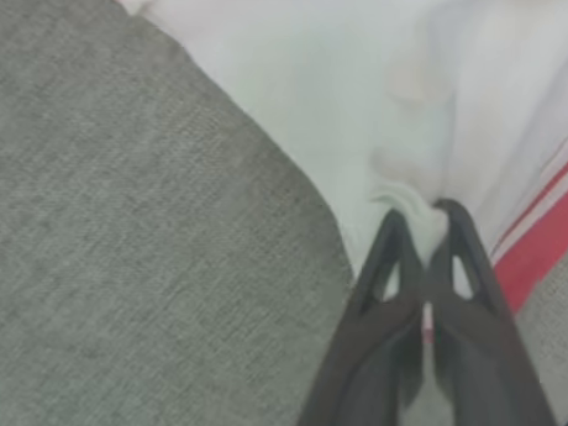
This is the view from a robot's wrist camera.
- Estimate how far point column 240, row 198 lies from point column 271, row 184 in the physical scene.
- 0.8 centimeters
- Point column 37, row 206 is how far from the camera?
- 16.8 centimeters
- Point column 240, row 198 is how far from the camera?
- 16.0 centimeters
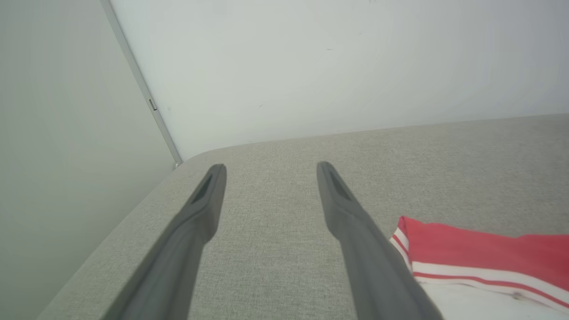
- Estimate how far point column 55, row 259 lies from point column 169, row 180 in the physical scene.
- 27.8 centimeters
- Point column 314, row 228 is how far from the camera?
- 26.9 centimeters
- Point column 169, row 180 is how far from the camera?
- 47.9 centimeters
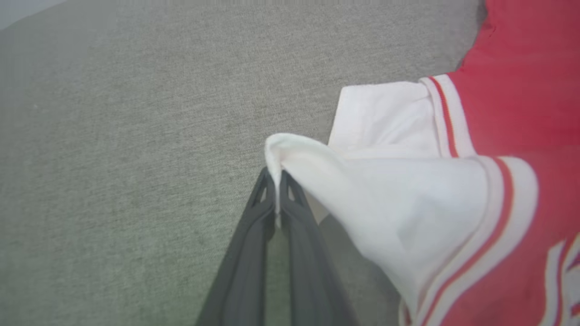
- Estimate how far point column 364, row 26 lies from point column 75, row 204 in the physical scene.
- 23.3 centimeters
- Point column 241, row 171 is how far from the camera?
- 12.6 centimeters
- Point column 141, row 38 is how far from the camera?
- 19.5 centimeters
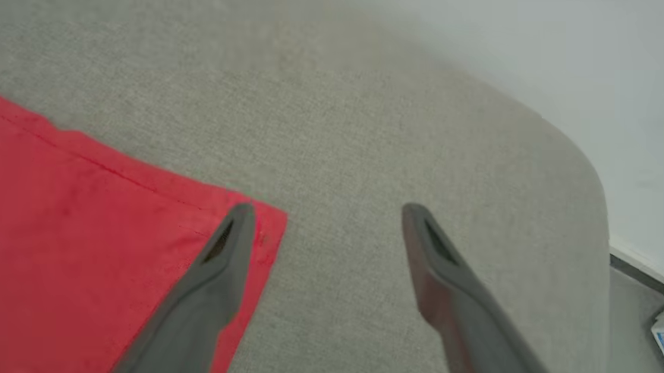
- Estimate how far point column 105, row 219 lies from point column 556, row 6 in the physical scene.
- 48.4 centimeters
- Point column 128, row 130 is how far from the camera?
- 21.6 centimeters
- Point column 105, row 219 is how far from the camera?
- 19.5 centimeters
